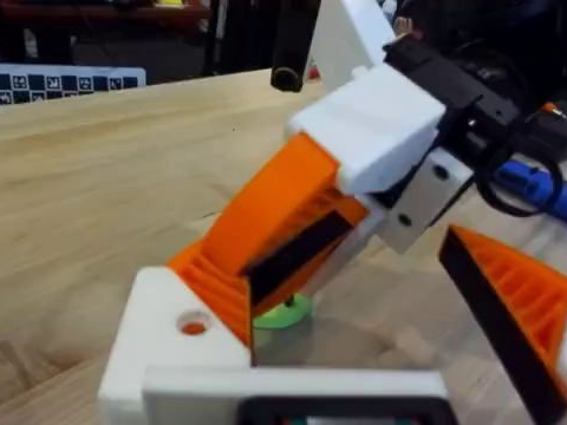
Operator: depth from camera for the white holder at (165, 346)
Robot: 0.107 meters
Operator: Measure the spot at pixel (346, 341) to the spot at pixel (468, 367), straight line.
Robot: 0.102 meters
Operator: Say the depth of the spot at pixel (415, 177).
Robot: 0.196 meters
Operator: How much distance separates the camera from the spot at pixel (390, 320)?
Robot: 0.386 meters
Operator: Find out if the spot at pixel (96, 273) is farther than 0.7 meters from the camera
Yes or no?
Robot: no
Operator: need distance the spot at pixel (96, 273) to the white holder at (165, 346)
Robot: 0.279 meters
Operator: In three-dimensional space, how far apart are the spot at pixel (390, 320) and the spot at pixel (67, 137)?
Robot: 0.424 meters
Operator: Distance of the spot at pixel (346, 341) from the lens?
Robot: 0.357 meters
